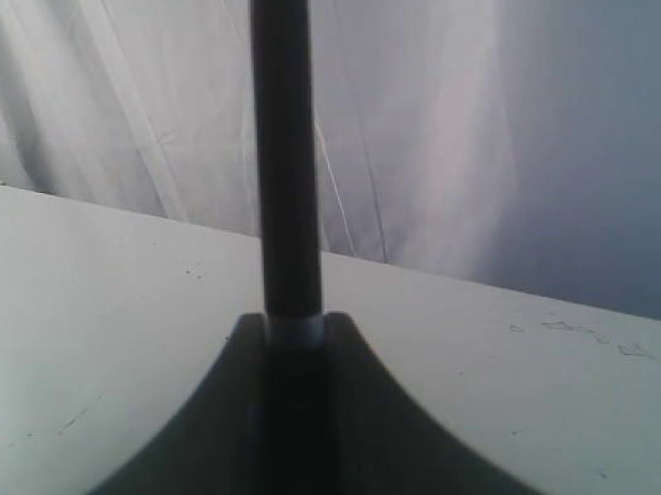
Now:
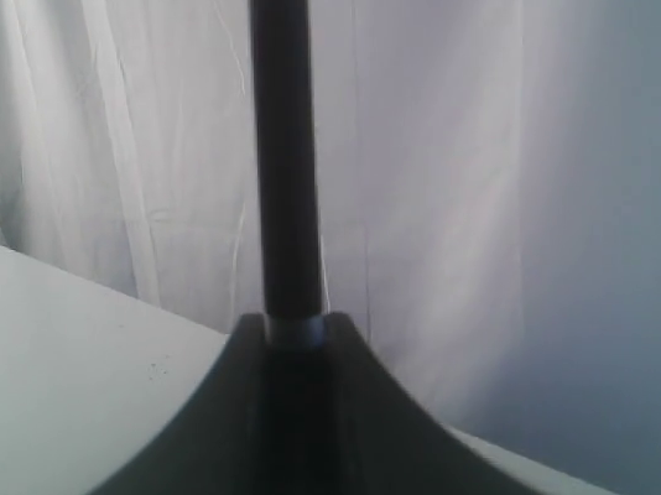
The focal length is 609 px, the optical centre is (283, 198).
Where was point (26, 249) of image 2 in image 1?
[55, 188]
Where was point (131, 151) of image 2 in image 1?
[129, 80]
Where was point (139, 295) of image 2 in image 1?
[167, 214]
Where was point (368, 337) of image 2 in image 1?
[378, 218]
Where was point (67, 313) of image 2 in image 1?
[101, 242]
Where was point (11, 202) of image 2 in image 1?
[31, 148]
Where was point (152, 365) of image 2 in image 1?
[184, 275]
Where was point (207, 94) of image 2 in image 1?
[187, 10]
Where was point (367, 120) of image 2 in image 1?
[343, 8]
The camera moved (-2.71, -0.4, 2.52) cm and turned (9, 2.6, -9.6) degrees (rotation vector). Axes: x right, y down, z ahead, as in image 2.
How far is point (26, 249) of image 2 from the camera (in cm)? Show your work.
Same point in image 1: (55, 188)
Lens distortion: small
Corrected for the turn = (55, 188) rotated by (-9, -2.6, 9.6) degrees = (19, 243)
Disparity in x = 19 − 26 = -7 px, too small to triangulate
Estimated depth ≈ 123.6 cm
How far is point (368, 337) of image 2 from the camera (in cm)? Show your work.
Same point in image 1: (378, 218)
Lens distortion: small
Corrected for the turn = (378, 218) rotated by (-9, -2.6, 9.6) degrees = (339, 328)
Disparity in x = 339 − 368 = -29 px
Pixels from centre = 339 − 283 = 56 px
Depth = (focal length × move right − pixels from centre × move ahead) / disparity = (609 × (-2.71) − 56 × 2.52) / (-29) = (-1650.39 − 141.12) / (-29) = -1791.51 / (-29) = 61.8 cm
